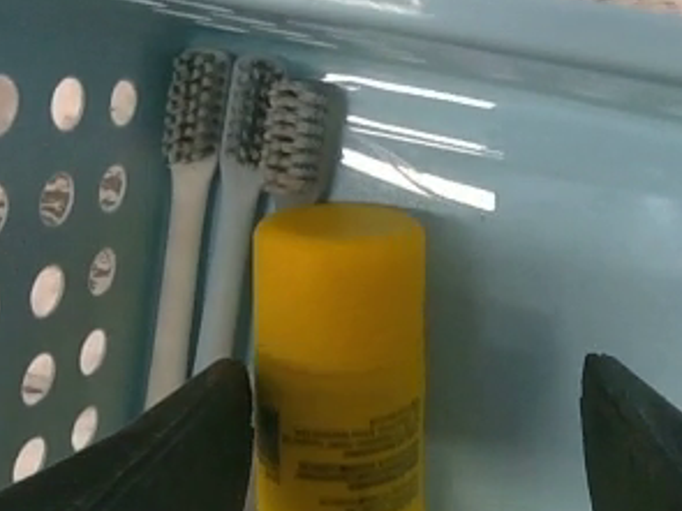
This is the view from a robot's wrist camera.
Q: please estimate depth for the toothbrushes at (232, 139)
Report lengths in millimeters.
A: 162
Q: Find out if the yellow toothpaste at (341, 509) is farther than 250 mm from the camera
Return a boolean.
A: False
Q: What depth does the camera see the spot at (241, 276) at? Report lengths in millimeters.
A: 176
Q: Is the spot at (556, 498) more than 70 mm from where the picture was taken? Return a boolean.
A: True
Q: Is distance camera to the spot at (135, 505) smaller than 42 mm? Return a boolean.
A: False
